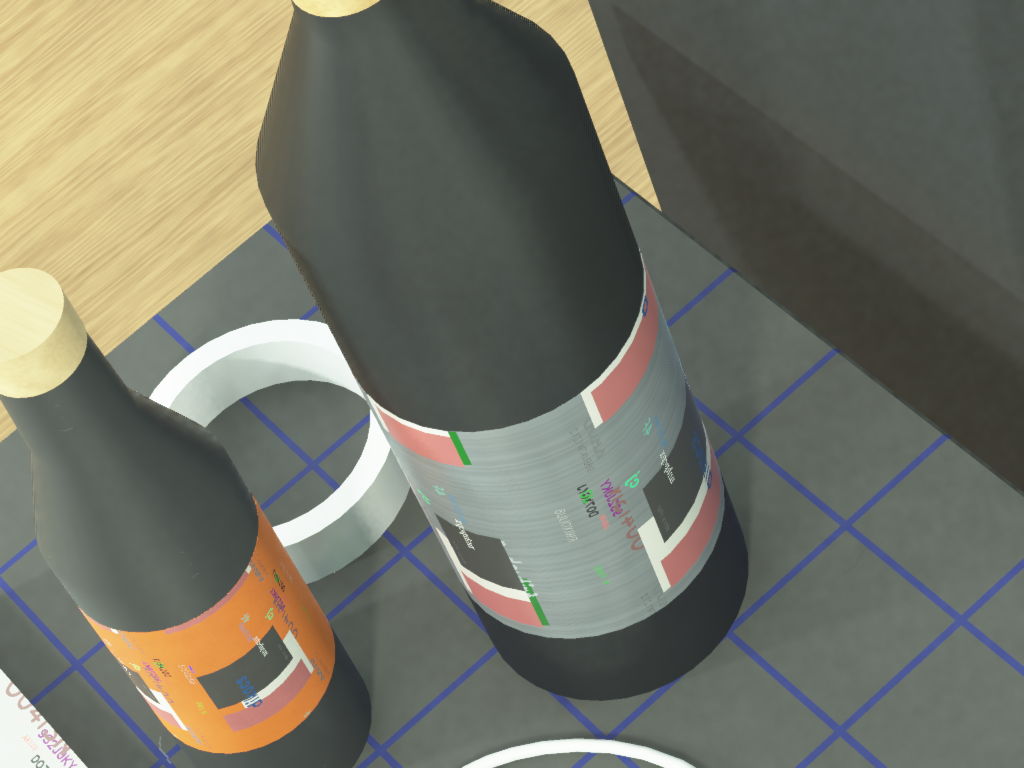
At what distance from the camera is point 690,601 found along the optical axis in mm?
932

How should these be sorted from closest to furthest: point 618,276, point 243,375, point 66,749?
1. point 618,276
2. point 66,749
3. point 243,375

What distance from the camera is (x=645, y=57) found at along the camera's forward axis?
1.163 meters

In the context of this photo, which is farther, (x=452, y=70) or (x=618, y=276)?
(x=618, y=276)

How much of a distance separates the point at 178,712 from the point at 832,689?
20.0 centimetres

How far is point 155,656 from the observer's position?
0.886 meters

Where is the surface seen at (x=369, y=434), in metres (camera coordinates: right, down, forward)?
(-0.047, 0.017, 1.009)

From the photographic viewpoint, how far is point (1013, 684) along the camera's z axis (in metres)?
0.925

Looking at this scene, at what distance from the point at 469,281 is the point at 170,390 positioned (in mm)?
282

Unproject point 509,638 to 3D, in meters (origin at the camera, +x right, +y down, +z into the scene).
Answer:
(-0.001, 0.079, 0.944)

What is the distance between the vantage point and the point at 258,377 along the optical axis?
3.469 feet

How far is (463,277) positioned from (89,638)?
29.6 cm

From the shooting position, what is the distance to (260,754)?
93.6 cm

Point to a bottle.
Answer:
(172, 554)

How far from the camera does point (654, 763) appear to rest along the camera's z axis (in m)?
0.939

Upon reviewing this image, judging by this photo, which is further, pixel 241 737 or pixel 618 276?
pixel 241 737

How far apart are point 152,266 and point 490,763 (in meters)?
1.016

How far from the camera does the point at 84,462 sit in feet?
2.719
